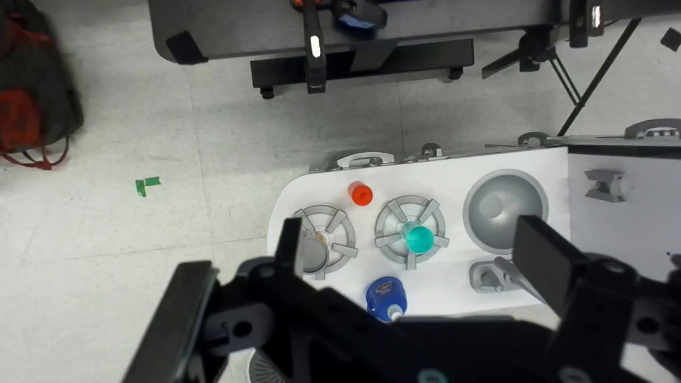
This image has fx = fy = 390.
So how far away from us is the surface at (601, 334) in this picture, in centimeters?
Roughly 8.2 cm.
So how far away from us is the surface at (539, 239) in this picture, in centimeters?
Roughly 14.2 cm.
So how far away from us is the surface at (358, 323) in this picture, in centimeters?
Roughly 8.6 cm.
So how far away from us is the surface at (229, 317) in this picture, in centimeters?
Roughly 11.0 cm.
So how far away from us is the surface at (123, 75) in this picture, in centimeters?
Roughly 116.4 cm.
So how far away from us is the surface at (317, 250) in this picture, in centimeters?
Roughly 66.5 cm.
